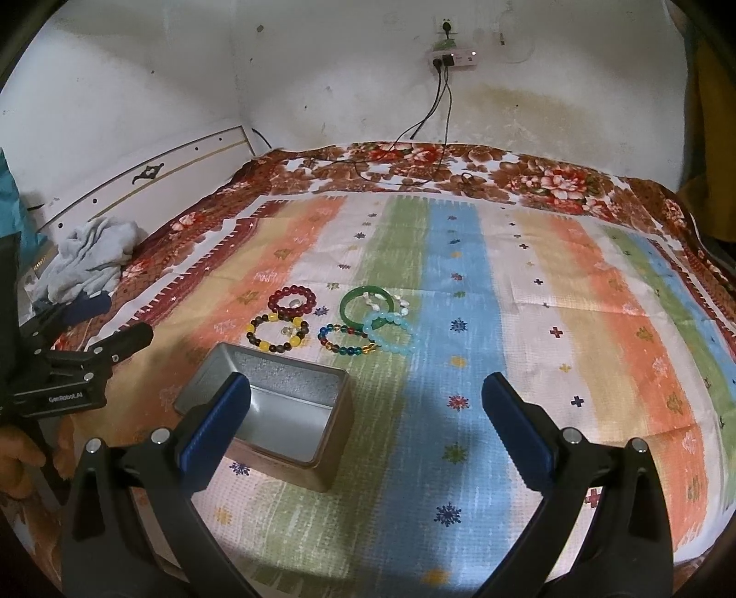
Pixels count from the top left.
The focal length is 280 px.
What's the distance from my viewpoint to point (492,255)?
483mm.
How much farther away does point (197,140) sit than point (185,346)?
538mm.
For this image, determine the depth of point (388,270).
469mm.
Please tell me the depth of point (288,139) as seen from the camera.
1157mm.
